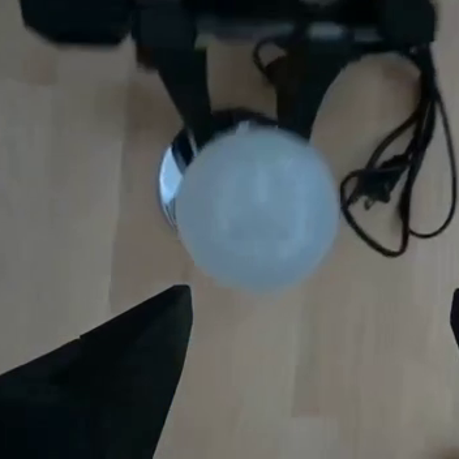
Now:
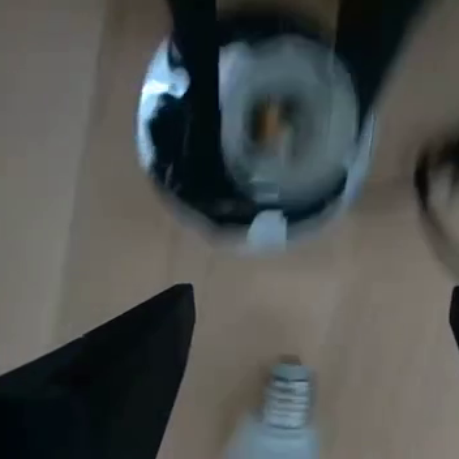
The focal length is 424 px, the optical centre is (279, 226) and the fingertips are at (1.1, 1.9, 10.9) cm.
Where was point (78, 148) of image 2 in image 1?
[114, 221]
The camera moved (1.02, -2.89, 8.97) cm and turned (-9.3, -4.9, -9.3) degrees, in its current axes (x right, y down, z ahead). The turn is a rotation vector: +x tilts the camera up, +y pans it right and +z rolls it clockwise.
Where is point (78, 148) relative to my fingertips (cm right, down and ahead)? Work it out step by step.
Same point in image 1: (114, 221)
Lens distortion: small
Corrected for the turn = (114, 221) rotated by (9.3, 4.9, 9.3) degrees = (160, 129)
Disparity in x = 160 - 78 = 82 px
Pixels from centre = 160 - 279 = -119 px
Depth = (focal length * move right - pixels from centre * move ahead) / disparity = (424 * 1.02 - (-119) * 8.97) / 82 = (432.48 - (-1067.43)) / 82 = 1499.91 / 82 = 18.3 cm
Right of the camera = (x - centre x) * depth / focal length = (78 - 279) * 18.3 / 424 = -8.7 cm
Down from the camera = (y - centre y) * depth / focal length = (148 - 226) * 18.3 / 424 = -3.4 cm
From the fingertips = (right, down, depth) - fingertips = (-8.7, -3.4, 18.3) - (1.1, 1.9, 10.9) = (-9.8, -5.3, 7.4) cm
Between the fingers? no
